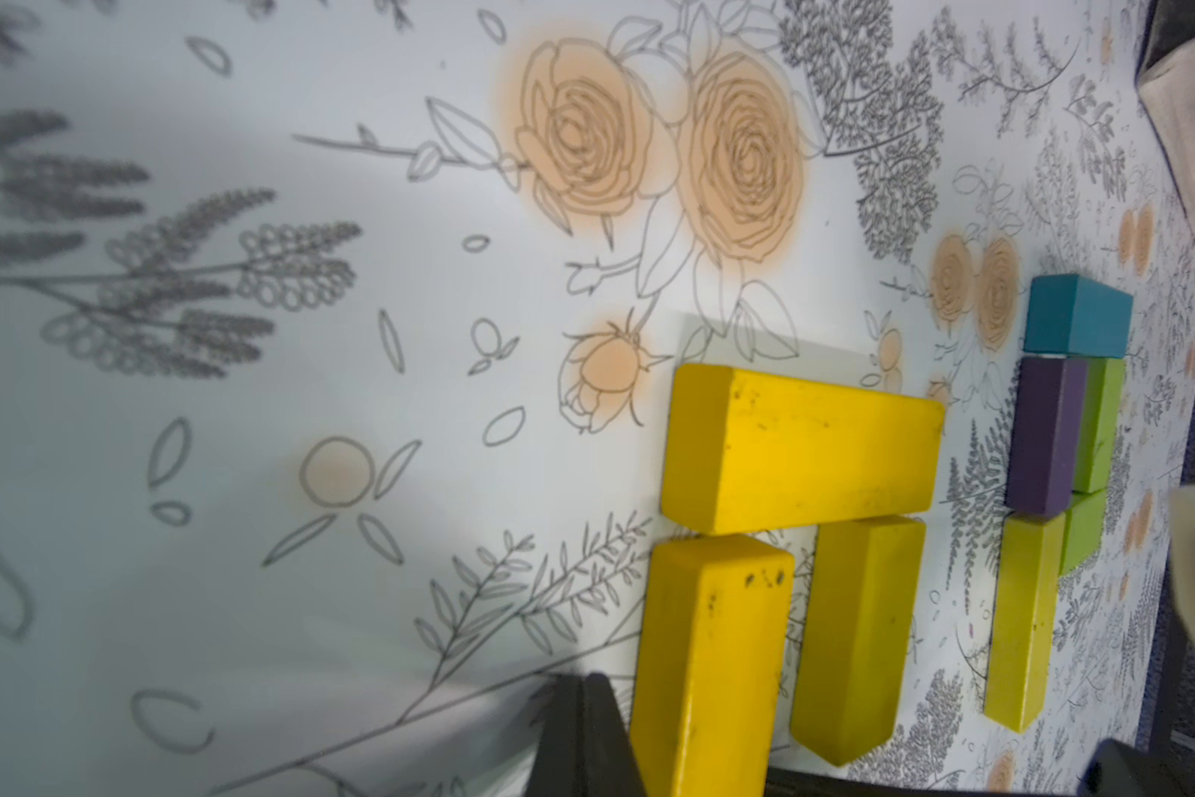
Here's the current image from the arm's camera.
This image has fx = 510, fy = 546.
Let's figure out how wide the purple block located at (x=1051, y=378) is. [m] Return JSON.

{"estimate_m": 0.03}

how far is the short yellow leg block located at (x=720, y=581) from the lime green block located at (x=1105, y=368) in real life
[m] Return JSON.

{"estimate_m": 0.26}

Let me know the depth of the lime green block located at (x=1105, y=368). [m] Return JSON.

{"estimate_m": 0.23}

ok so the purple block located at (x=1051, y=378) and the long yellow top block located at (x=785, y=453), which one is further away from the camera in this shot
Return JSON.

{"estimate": "purple block"}

